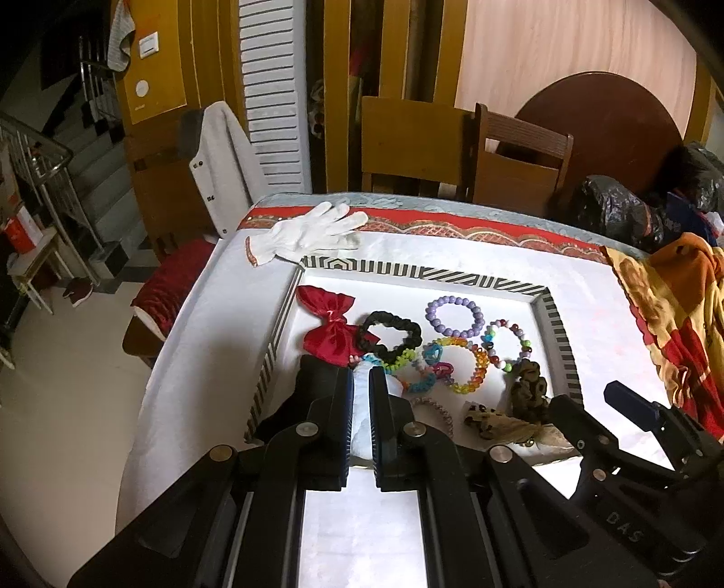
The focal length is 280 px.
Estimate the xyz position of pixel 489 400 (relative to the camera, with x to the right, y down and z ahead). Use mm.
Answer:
(133, 101, 258)

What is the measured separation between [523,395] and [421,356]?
0.393 feet

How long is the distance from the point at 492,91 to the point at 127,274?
2.280 m

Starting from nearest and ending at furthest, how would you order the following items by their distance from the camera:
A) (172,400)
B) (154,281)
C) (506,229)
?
(172,400) → (506,229) → (154,281)

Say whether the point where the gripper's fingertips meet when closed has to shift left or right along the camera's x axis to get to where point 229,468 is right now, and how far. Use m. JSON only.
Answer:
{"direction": "left", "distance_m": 0.036}

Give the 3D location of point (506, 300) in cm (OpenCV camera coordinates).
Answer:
(19.5, -0.5, 34.3)

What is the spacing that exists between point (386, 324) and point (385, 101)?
0.744 metres

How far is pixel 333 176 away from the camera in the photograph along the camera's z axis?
948 mm

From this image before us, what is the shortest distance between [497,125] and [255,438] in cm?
92.5

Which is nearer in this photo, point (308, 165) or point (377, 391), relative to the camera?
point (377, 391)

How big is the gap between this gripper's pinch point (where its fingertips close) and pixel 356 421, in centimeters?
9.7

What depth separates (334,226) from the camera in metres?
0.420

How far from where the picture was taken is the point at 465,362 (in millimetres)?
286

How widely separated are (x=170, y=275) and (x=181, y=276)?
0.161 ft

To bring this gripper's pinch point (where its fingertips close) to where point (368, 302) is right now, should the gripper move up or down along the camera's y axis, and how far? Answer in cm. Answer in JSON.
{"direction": "up", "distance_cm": 3.6}

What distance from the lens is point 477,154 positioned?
700mm

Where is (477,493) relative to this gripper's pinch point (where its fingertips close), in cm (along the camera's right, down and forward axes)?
(3.3, 2.0, -6.9)

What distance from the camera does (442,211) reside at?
0.483 m

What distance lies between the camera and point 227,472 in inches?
2.26

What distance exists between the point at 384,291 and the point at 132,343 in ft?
2.714

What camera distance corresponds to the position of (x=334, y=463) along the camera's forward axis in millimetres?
68

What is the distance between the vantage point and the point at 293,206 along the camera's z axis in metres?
0.472

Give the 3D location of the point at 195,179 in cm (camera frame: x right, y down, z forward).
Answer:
(-53.2, -39.6, 70.4)

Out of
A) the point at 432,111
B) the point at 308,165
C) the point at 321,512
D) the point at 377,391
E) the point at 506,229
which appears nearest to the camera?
the point at 377,391

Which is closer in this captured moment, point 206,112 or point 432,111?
point 206,112

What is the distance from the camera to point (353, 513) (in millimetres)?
190

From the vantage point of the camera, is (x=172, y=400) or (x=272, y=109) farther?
(x=272, y=109)
